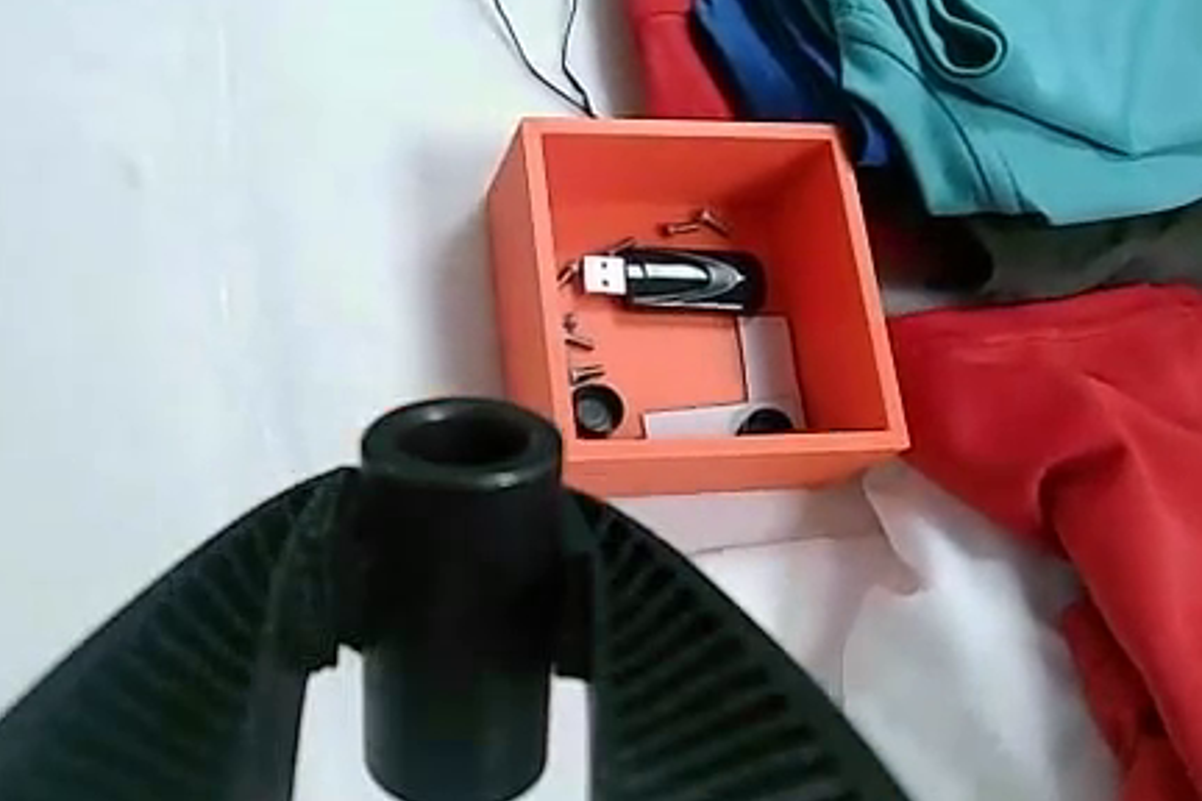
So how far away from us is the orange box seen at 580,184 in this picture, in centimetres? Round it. Looks like 38 centimetres.
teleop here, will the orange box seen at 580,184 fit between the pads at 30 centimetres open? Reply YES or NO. YES
